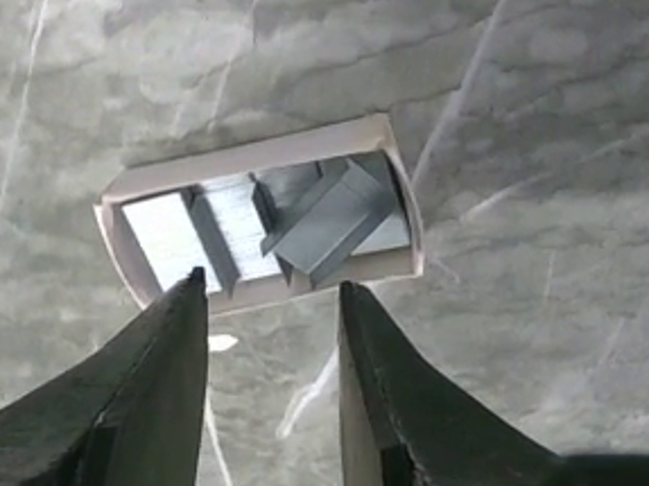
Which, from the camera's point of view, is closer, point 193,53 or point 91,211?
point 193,53

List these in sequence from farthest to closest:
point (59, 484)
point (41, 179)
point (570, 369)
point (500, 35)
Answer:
point (570, 369), point (41, 179), point (500, 35), point (59, 484)

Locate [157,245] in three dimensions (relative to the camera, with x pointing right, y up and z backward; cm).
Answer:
(-3.2, 0.0, -17.0)

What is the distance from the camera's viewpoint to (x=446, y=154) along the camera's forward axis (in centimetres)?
16.9

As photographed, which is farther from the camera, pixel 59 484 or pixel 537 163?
pixel 537 163

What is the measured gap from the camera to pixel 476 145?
0.168m

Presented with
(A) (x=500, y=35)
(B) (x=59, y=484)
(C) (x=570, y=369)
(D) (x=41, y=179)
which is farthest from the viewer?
(C) (x=570, y=369)

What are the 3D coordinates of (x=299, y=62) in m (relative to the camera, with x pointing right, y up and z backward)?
(-0.005, 0.033, -0.161)

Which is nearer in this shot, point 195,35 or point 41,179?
point 195,35

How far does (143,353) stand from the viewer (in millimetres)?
106

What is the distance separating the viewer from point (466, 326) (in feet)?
0.640

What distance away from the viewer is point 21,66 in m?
0.165

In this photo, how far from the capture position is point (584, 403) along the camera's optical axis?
20.6cm

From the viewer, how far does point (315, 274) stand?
0.565 feet

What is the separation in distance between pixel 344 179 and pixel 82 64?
0.054 m

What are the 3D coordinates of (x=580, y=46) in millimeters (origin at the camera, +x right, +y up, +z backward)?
(45, 35, -155)

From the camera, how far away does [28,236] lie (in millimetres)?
189

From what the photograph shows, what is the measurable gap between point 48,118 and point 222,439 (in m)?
0.093

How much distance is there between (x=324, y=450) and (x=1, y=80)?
116 mm

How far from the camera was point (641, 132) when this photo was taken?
0.164m

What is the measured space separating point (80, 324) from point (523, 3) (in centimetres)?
11.9

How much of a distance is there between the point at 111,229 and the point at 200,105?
0.029 m

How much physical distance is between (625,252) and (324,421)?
0.265ft
